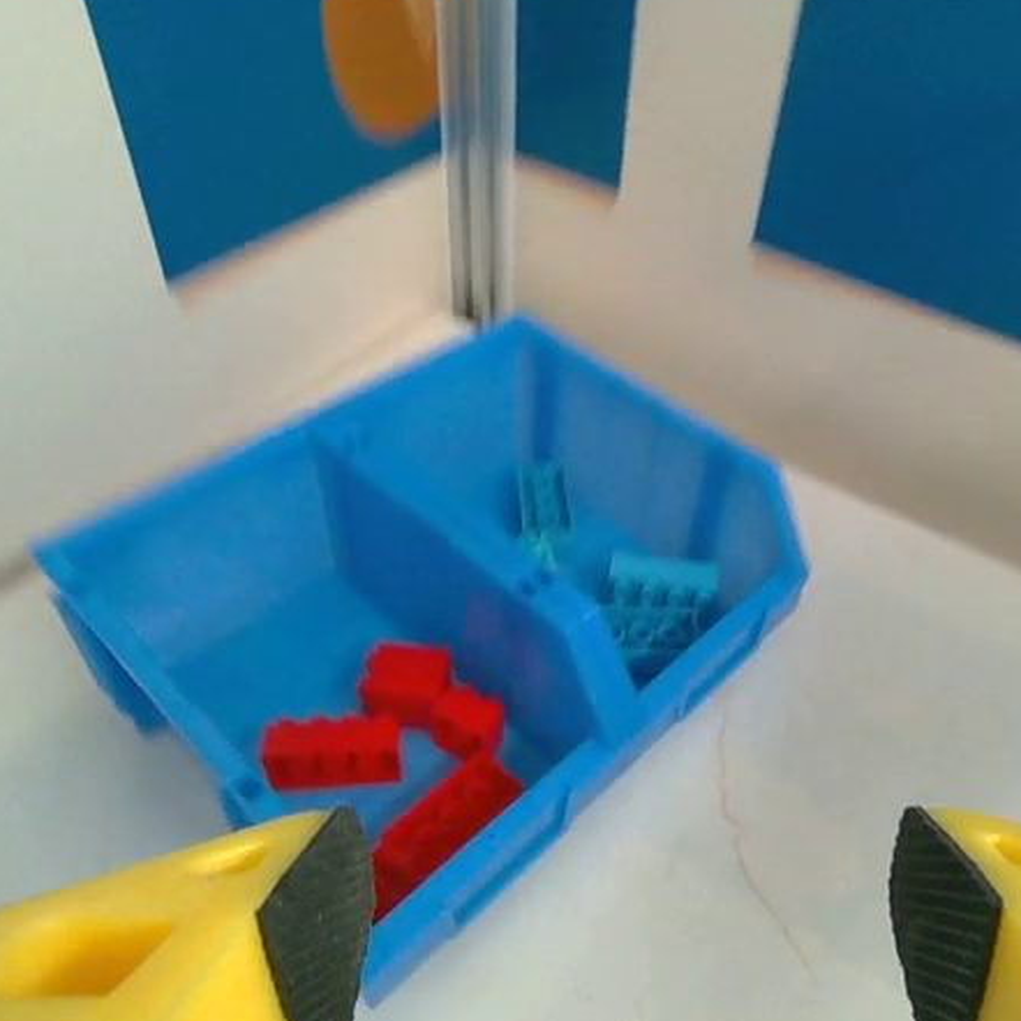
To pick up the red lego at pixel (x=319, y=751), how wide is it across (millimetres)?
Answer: 34 millimetres
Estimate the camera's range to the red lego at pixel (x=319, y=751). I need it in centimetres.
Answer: 43 centimetres
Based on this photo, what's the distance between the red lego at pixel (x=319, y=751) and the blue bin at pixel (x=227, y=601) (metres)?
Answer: 0.12 metres
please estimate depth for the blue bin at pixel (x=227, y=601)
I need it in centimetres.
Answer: 49 centimetres
